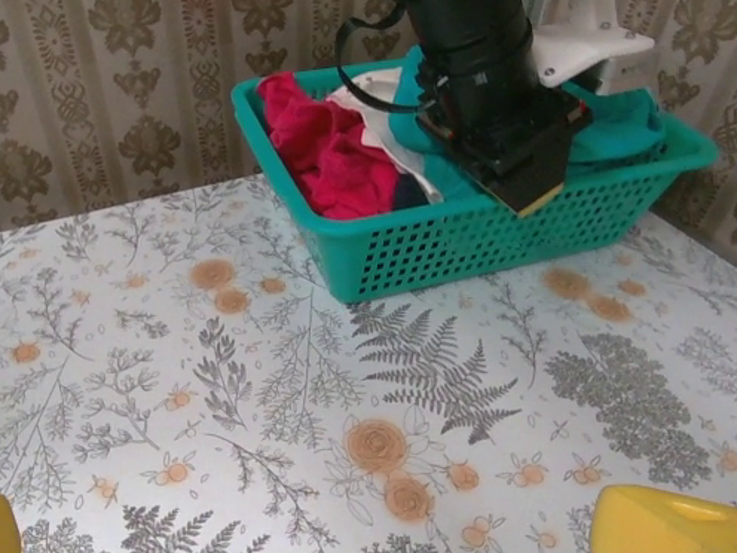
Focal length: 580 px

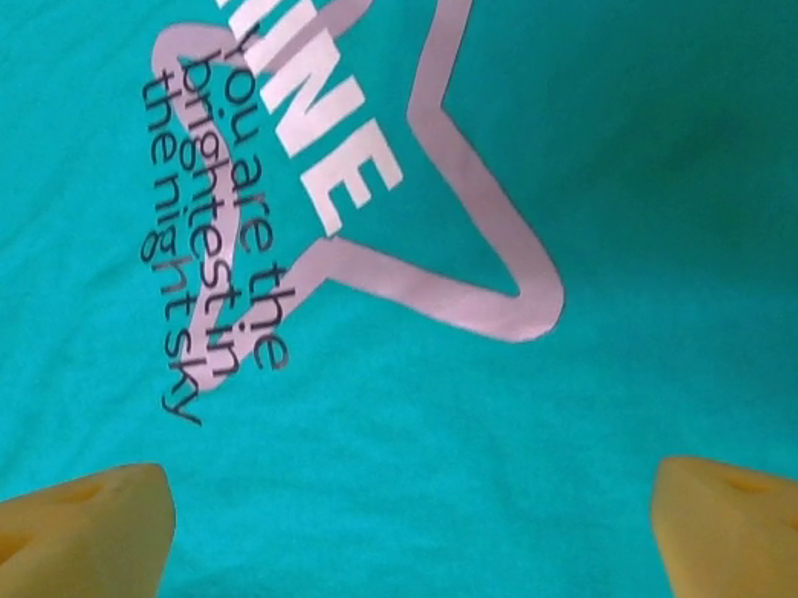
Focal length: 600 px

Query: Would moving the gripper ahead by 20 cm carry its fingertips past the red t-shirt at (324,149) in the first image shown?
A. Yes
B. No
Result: B. No
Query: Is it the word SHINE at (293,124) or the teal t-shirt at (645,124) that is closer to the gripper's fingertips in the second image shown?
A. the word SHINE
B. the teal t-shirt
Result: B. the teal t-shirt
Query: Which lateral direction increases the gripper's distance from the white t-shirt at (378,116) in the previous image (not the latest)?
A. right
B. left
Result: B. left
